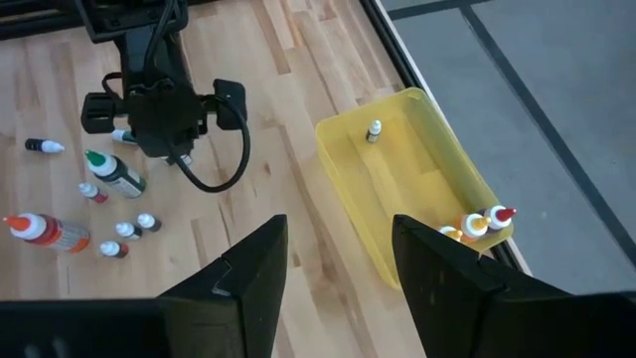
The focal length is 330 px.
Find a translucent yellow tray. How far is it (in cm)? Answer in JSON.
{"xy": [409, 174], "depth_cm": 51.6}
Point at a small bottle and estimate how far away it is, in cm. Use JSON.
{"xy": [43, 230], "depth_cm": 36.4}
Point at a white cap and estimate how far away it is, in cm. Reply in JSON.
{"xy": [109, 248], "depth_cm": 40.4}
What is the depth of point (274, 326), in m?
0.088
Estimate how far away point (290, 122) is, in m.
0.535
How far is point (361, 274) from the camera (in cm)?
45.4
